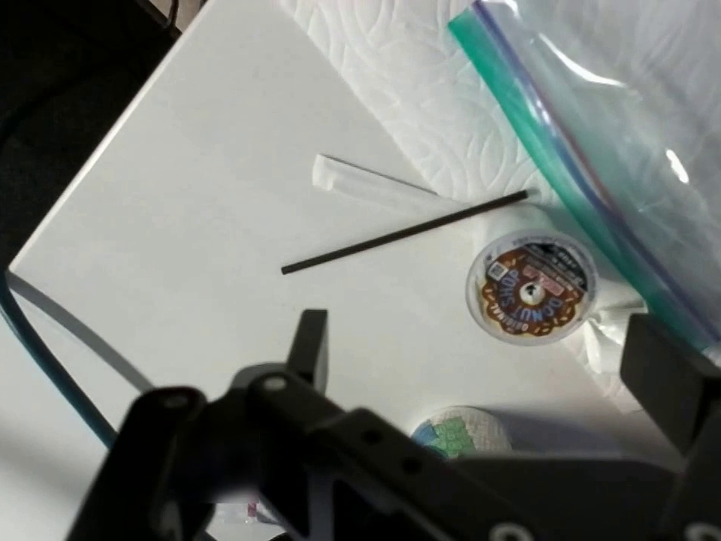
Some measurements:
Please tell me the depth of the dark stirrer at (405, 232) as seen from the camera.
25.0 cm

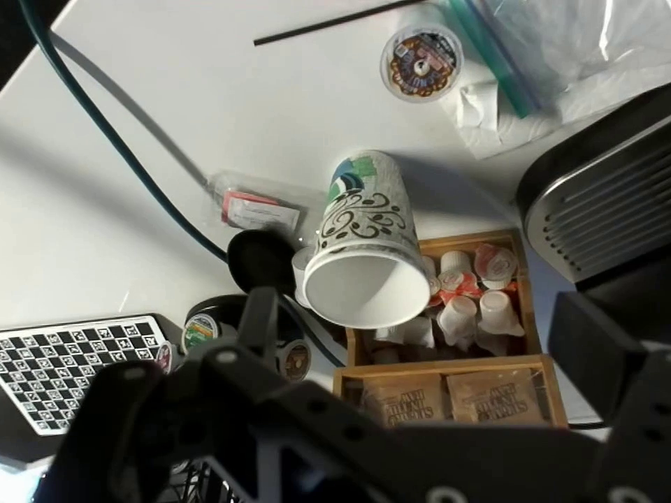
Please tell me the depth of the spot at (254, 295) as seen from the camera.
14.9 cm

